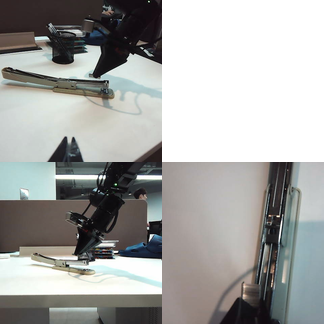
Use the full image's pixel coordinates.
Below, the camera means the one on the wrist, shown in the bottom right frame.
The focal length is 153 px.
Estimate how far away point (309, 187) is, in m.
0.150
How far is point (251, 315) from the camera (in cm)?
9.4
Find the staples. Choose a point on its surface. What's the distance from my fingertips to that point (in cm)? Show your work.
Where the fingertips would meet: pixel (249, 302), depth ≈ 9.6 cm
Staples: pixel (249, 292), depth ≈ 10.0 cm
Ahead = object depth − fingertip depth = 10.0 − 9.6 = 0.4 cm
Right of the fingertips ≈ 0.0 cm
Down from the fingertips ≈ -0.5 cm
Total distance = √(ahead² + right² + down²) = √(0.4² + 0.0² + (-0.5)²) = 0.6 cm
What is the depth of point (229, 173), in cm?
17.3
